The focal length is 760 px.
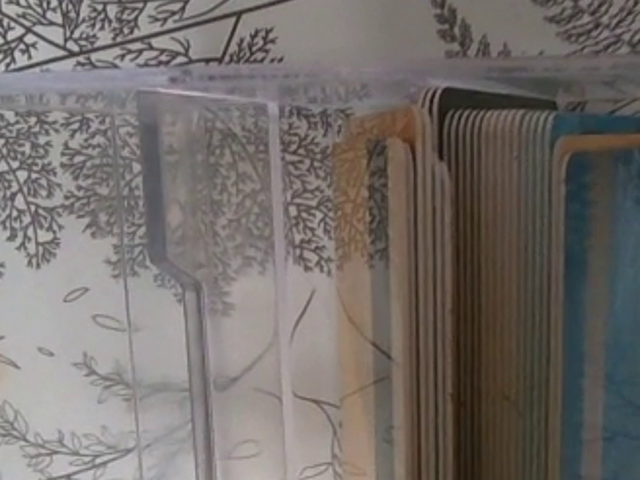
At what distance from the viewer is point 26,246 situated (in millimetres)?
162

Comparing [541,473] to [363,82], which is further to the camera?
[363,82]

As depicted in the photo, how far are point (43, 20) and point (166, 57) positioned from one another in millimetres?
27

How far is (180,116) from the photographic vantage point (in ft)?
0.501

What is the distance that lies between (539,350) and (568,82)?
0.064 m

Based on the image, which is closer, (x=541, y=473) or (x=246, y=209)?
(x=541, y=473)

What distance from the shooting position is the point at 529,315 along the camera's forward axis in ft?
0.311

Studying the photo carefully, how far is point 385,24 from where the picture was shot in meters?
0.144

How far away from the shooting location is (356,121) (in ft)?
0.480

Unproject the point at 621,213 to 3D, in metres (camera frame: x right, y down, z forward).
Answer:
(0.039, -0.003, 0.096)

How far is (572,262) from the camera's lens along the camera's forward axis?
9.5 cm

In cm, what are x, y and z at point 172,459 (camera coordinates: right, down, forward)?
(-3.2, 4.7, 16.2)

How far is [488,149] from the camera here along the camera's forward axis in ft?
0.305

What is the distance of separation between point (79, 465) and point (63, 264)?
0.147ft

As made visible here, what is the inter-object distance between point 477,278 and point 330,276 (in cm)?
6.0

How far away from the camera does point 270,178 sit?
0.151 m

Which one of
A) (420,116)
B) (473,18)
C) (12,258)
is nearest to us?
(420,116)
